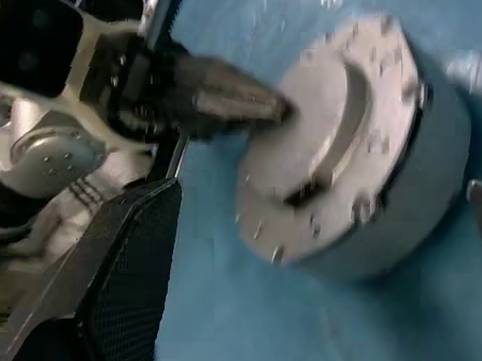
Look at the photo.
**What's the depth of the housing in this frame?**
approximately 0.123 meters

**For a two-finger grasp, how wide is the housing?**
approximately 0.059 meters

